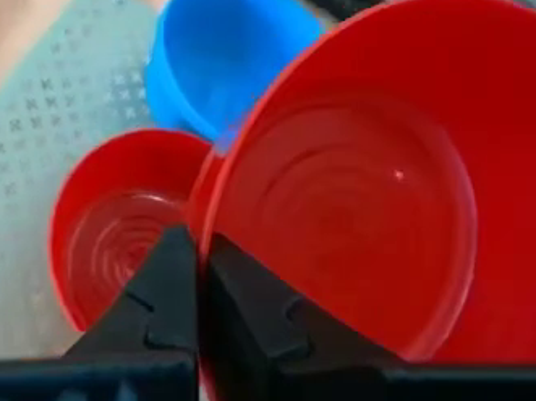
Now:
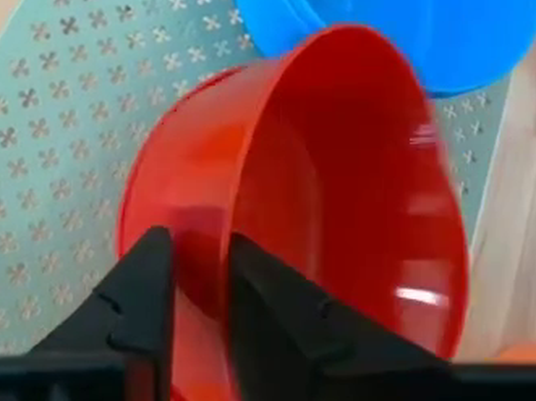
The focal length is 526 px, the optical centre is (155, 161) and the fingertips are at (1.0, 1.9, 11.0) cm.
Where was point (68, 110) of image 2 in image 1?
[22, 169]
